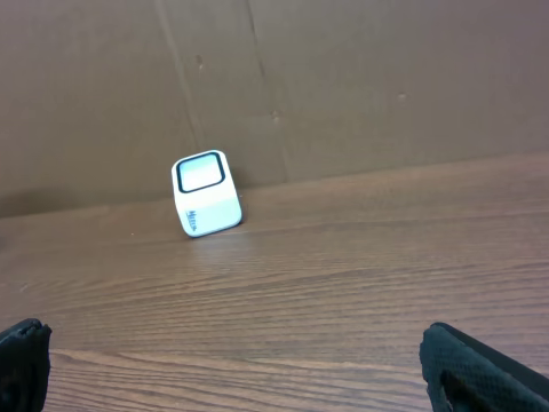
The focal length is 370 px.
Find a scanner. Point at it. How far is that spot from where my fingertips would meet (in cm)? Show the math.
Where the fingertips would meet: at (244, 340), depth: about 9.5 cm
Scanner: at (207, 193), depth: about 53.4 cm
Forward = object depth - fingertip depth = 53.4 - 9.5 = 43.9 cm
Right of the fingertips: about -5.4 cm
Down from the fingertips: about -5.0 cm
Straight-line distance = sqrt(forward^2 + right^2 + down^2) = sqrt(43.9^2 + (-5.4)^2 + (-5.0)^2) = 44.5 cm
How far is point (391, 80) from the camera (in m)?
0.535
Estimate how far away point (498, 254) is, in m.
0.361
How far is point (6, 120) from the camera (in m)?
0.777
